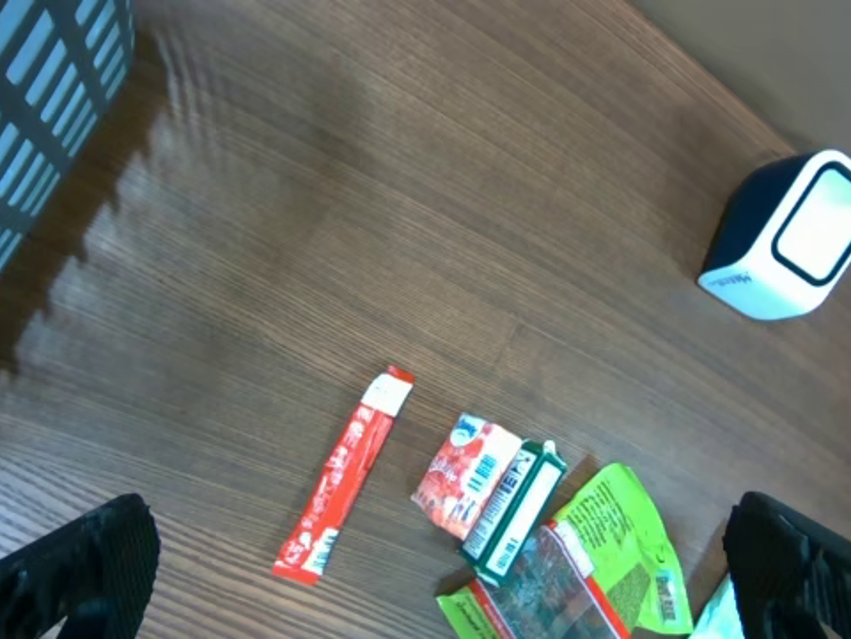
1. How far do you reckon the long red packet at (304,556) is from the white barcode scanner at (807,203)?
Estimated: 44.4 cm.
